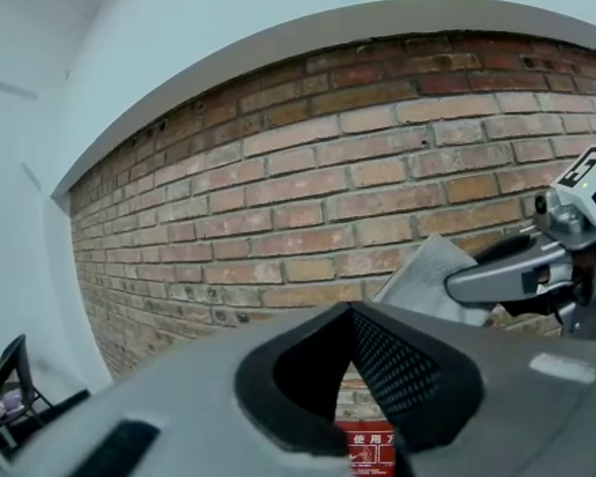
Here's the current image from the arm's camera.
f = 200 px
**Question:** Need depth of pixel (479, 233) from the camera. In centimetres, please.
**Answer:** 30.3 cm

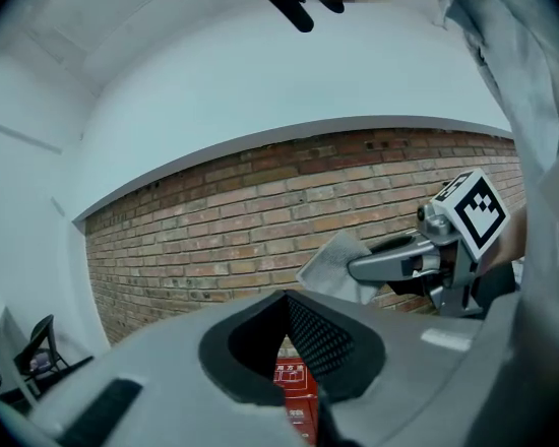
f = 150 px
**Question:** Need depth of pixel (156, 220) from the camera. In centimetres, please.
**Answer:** 69.5 cm

